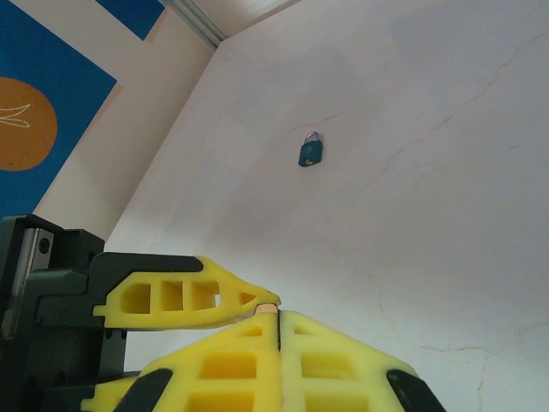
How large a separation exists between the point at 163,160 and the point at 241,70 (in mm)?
229

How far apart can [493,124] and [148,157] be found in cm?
66.5

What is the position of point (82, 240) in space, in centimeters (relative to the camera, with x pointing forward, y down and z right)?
(15.2, 1.5, -8.5)

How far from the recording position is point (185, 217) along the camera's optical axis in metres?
0.508

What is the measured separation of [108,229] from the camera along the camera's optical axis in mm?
719

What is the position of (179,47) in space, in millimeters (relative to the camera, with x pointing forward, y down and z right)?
(786, -360, -215)

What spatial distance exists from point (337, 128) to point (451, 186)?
0.500ft

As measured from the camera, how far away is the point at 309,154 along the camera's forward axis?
0.369 m

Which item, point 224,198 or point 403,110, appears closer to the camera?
point 403,110

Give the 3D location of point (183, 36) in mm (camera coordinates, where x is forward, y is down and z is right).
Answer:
(791, -387, -208)

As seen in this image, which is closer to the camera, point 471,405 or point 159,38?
point 471,405

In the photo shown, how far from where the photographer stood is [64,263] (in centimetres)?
14.6

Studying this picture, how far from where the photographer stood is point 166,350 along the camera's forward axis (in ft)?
1.262

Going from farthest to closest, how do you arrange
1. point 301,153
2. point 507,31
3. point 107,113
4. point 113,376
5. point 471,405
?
point 107,113
point 301,153
point 507,31
point 471,405
point 113,376

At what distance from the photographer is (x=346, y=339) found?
0.075 metres

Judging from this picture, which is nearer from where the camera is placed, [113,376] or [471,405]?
[113,376]

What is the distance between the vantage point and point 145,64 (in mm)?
743

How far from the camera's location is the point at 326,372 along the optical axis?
2.86 inches

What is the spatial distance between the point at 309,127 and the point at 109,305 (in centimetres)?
33.2

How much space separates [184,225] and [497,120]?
1.286ft

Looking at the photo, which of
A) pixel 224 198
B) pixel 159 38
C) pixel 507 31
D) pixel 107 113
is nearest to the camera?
pixel 507 31

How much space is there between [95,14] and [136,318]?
760 mm

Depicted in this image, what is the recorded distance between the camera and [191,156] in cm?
60.1
